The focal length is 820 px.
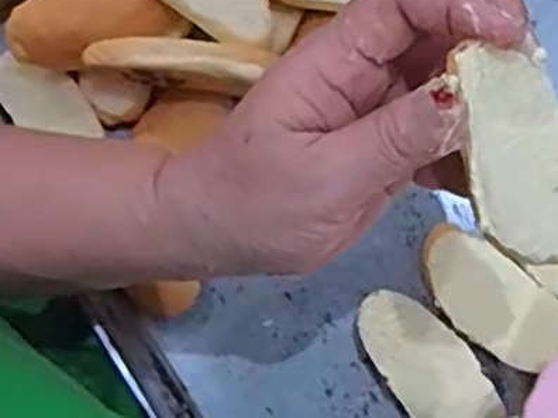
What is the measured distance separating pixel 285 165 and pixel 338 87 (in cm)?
3.0

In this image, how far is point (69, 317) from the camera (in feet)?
1.46

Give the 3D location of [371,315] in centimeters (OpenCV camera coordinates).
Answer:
(4.5, 5.1, 39.6)

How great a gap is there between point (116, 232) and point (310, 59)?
0.296 ft

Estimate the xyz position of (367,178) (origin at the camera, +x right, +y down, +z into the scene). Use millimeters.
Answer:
(27, -10, 251)

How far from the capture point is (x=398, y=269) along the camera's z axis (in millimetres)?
422

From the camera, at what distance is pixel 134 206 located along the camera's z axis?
0.28 meters

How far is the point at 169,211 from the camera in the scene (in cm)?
27.6

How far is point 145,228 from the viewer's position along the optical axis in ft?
0.93

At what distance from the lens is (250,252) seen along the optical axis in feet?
0.88

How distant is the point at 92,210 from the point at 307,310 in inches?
6.47

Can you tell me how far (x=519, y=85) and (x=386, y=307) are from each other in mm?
171

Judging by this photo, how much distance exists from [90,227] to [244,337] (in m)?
0.16

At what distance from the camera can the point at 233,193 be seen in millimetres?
262

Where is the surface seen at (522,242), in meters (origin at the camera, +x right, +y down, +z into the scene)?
(0.079, 0.011, 0.261)

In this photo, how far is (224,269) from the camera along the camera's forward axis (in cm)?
28.6

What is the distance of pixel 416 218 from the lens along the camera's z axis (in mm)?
423

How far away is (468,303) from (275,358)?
0.332ft
